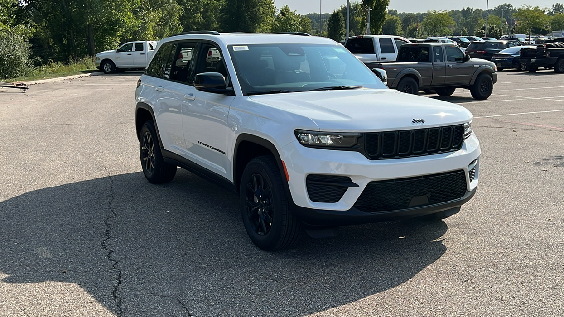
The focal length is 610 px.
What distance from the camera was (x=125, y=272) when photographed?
4.71 m

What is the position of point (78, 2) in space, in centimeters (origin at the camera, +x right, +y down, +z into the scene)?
(-1292, -987, 3876)

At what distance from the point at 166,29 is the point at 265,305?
174 ft

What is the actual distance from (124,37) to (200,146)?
4315cm

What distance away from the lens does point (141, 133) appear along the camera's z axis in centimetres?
779

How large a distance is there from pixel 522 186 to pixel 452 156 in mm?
2920

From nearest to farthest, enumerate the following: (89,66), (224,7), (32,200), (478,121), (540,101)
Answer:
1. (32,200)
2. (478,121)
3. (540,101)
4. (89,66)
5. (224,7)

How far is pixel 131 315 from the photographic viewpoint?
156 inches

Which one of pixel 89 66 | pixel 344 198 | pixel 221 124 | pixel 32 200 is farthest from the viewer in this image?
pixel 89 66

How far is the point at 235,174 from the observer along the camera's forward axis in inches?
215

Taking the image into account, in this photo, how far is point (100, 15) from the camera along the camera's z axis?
38435mm

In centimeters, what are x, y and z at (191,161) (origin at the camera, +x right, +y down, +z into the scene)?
(-95, 3, 642)

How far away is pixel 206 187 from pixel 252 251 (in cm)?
241

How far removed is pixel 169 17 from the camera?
55.1 metres

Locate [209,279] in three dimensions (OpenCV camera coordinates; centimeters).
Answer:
(-54, 90, 453)

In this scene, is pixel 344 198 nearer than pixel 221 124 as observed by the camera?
Yes

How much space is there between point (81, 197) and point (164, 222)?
153cm

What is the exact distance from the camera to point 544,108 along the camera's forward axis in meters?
16.0

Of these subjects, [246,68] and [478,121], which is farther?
[478,121]

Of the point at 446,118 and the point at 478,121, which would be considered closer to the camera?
the point at 446,118

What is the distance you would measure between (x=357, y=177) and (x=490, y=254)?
4.66 ft

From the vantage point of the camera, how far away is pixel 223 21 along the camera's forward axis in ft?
245

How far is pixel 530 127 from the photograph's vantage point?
12.4 meters
